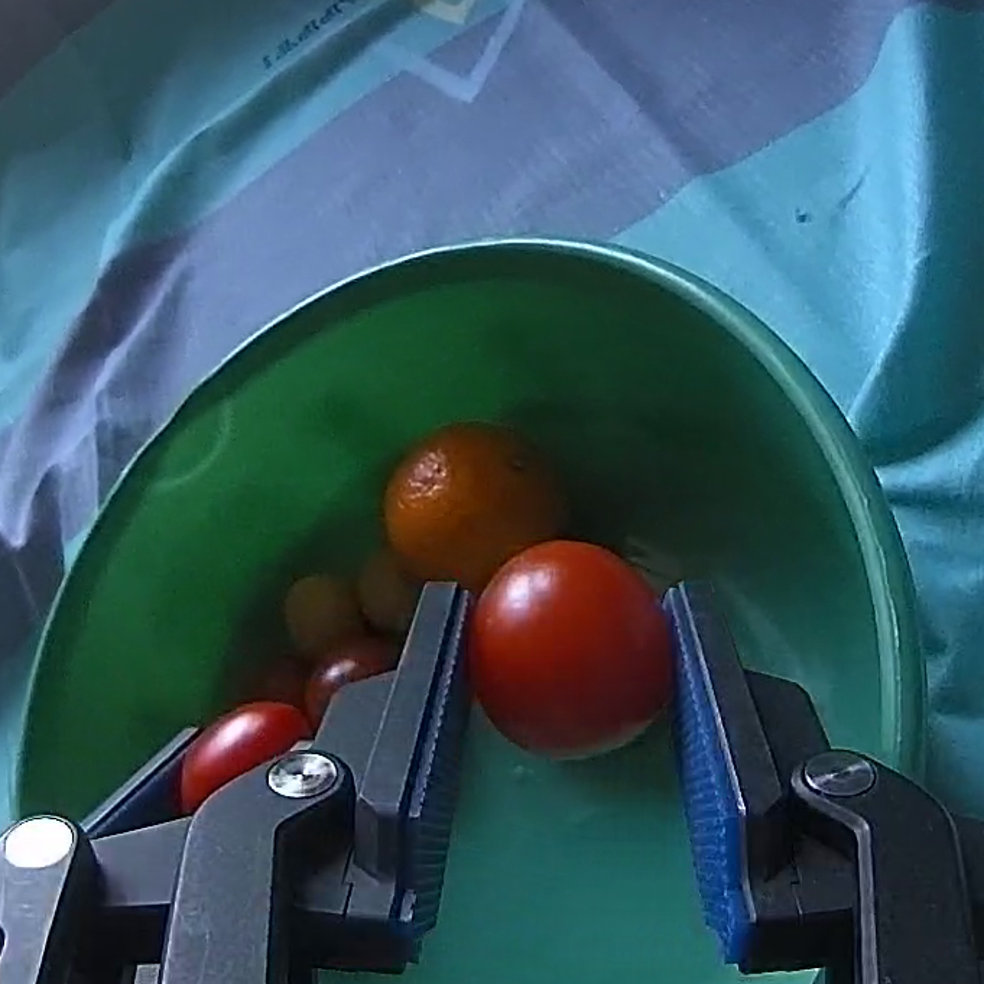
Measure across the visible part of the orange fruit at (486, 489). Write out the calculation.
Real size: about 4.2 cm
Endpoints: (396, 552), (540, 452)
Size in pixels = sqrt((540 - 396)^2 + (552 - 452)^2) = 175 px
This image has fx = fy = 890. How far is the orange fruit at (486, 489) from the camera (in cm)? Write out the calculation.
Depth = focal length * real size / size in pixels = 890 * 4.2 / 175 = 21.4 cm
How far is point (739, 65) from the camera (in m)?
0.30
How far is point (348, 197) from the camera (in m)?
0.35
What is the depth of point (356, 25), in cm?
41.4
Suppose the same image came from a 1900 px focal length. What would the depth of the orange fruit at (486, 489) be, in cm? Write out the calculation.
Depth = focal length * real size / size in pixels = 1900 * 4.2 / 175 = 45.6 cm
